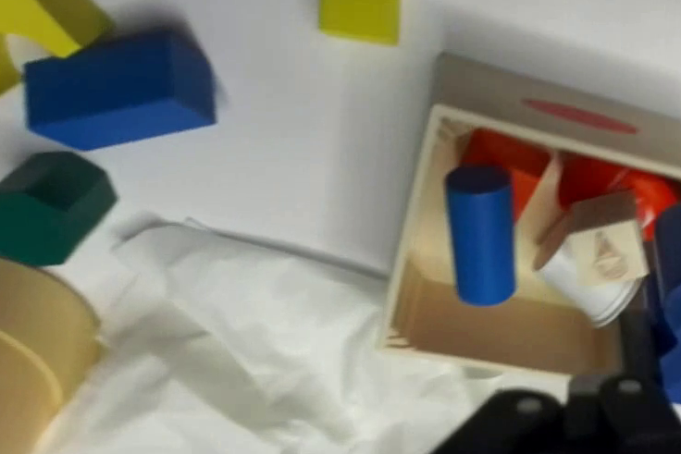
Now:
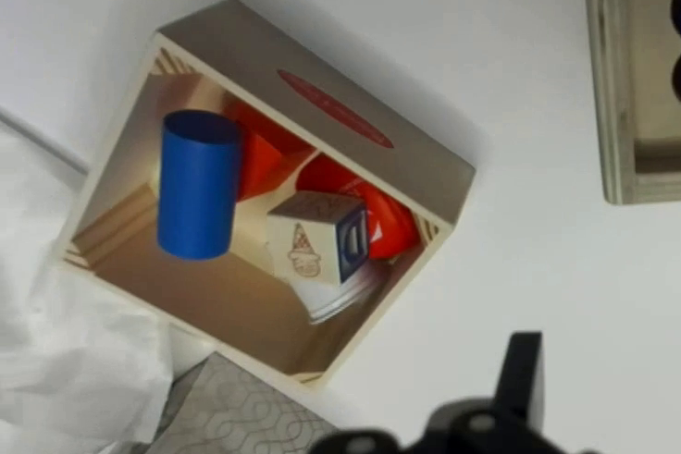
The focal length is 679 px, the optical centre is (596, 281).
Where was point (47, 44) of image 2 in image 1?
[293, 163]
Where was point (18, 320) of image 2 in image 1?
[340, 417]
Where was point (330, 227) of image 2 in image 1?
[628, 223]
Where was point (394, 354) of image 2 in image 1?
hidden
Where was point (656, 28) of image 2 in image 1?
out of view
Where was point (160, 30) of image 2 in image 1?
[435, 102]
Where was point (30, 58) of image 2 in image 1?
[281, 182]
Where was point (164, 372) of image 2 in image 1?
hidden
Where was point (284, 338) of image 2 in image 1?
[574, 348]
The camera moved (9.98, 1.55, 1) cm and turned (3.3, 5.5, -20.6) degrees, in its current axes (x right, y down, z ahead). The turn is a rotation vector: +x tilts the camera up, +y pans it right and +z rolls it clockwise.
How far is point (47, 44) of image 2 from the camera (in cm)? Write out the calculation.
In image 1: (293, 163)
Lens distortion: small
Corrected for the turn = (293, 163) rotated by (-3.3, -5.5, 20.6) degrees = (274, 84)
Disparity in x = 274 − 47 = 227 px
Pixels from centre = 274 − 596 = -322 px
Depth = (focal length × move right − pixels from centre × move ahead) ÷ disparity = (679 × 9.98 − (-322) × 1) ÷ 227 = (6776.42 − (-322)) ÷ 227 = 7098.42 ÷ 227 = 31.3 cm
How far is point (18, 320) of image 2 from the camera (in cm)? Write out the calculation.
In image 1: (340, 417)
Lens distortion: small
Corrected for the turn = (340, 417) rotated by (-3.3, -5.5, 20.6) degrees = (220, 348)
Disparity in x = 220 − 18 = 202 px
Pixels from centre = 220 − 596 = -376 px
Depth = (focal length × move right − pixels from centre × move ahead) ÷ disparity = (679 × 9.98 − (-376) × 1) ÷ 202 = (6776.42 − (-376)) ÷ 202 = 7152.42 ÷ 202 = 35.4 cm
